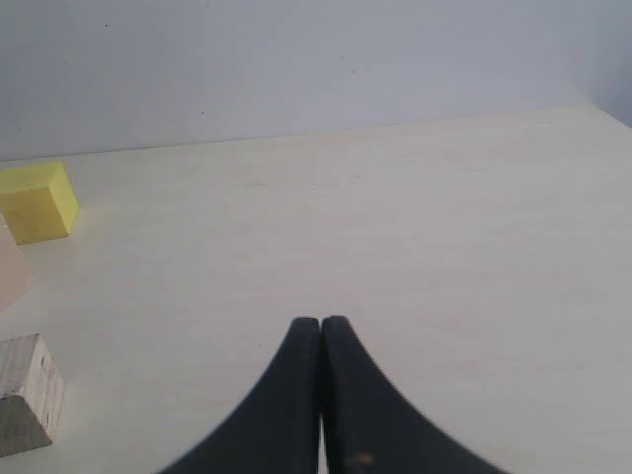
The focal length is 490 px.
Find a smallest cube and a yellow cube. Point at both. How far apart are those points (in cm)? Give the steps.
Smallest cube: pixel (32, 384), depth ≈ 29.4 cm
Yellow cube: pixel (38, 201), depth ≈ 48.3 cm
Gap in the image plane ≈ 15.5 cm
Depth gap = 48.3 − 29.4 = 18.9 cm
Total distance = √(gap in the image plane² + depth gap²) = √(15.5² + 18.9²) = 24.4 cm
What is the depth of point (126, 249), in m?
0.477
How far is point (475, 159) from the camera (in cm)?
58.6
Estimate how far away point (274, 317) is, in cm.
38.4
